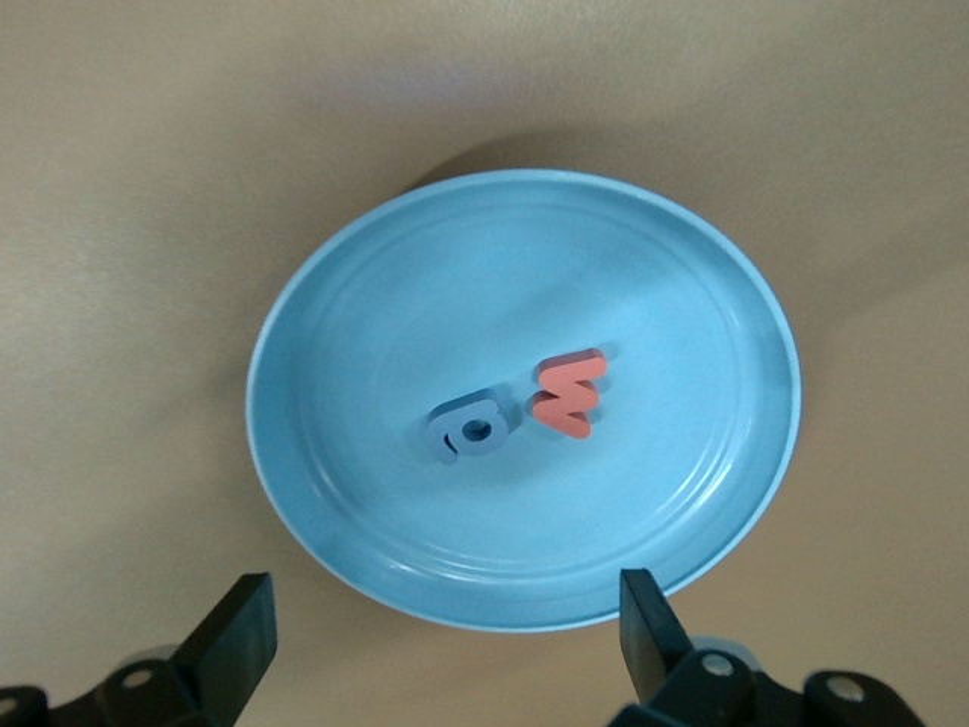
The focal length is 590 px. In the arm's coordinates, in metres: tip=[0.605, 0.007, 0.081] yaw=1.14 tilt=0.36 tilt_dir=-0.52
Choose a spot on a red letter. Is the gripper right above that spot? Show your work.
Red letter: pixel (568, 394)
Spot straight below the gripper: (463, 436)
Offset right in the picture ≈ 0.040 m
Offset up in the picture ≈ 0.018 m
Picture right, in the arm's axes = (cos(yaw), sin(yaw)) = (cos(1.14), sin(1.14)) = (0.418, 0.909)
Picture up, in the arm's axes = (-sin(yaw), cos(yaw)) = (-0.909, 0.418)
Move = offset right * picture right + offset up * picture up = 0.040 * (0.418, 0.909) + 0.018 * (-0.909, 0.418) = (0.000, 0.044) m
Goal = tip + move = (0.605, 0.007) + (0.000, 0.044) = (0.605, 0.051) m
Distance to move = sqrt(0.000^2 + 0.044^2) = 0.044 m
Lined up (within 0.02 m)? 0.044 >= 0.02, so no
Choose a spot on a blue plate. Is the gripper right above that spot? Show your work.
Blue plate: pixel (521, 229)
Spot straight below the gripper: (463, 436)
Offset right in the picture ≈ 0.021 m
Offset up in the picture ≈ 0.079 m
Picture right, in the arm's axes = (cos(yaw), sin(yaw)) = (cos(1.14), sin(1.14)) = (0.418, 0.909)
Picture up, in the arm's axes = (-sin(yaw), cos(yaw)) = (-0.909, 0.418)
Move = offset right * picture right + offset up * picture up = 0.021 * (0.418, 0.909) + 0.079 * (-0.909, 0.418) = (-0.063, 0.052) m
Goal = tip + move = (0.605, 0.007) + (-0.063, 0.052) = (0.542, 0.059) m
Distance to move = sqrt((-0.063)^2 + 0.052^2) = 0.082 m
Lined up (within 0.02 m)? 0.082 >= 0.02, so no
